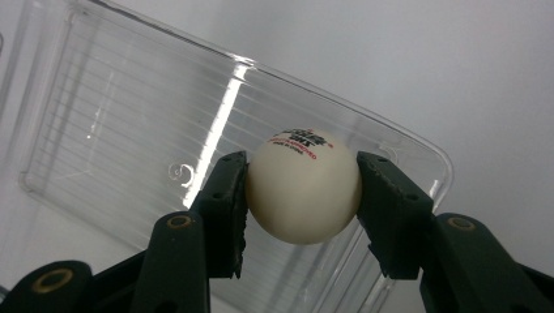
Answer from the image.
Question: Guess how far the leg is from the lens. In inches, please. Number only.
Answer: Can't see any leg

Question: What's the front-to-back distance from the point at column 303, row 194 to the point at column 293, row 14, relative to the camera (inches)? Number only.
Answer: 4.3

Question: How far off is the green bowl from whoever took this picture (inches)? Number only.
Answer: No green bowl in view

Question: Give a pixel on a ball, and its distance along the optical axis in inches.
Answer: column 303, row 188, 2.8 in

